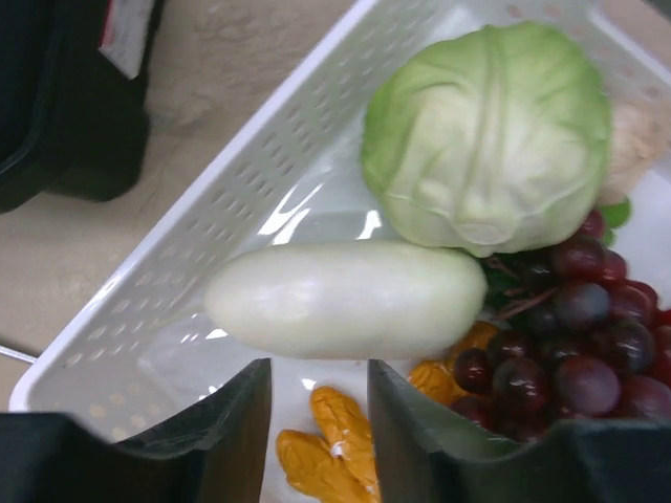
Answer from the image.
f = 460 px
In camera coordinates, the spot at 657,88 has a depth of 20 cm.
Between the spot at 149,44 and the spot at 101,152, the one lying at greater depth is the spot at 149,44.
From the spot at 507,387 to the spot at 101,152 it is 20 cm.
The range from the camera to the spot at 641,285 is 18 cm.
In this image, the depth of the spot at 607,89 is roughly 22 cm.
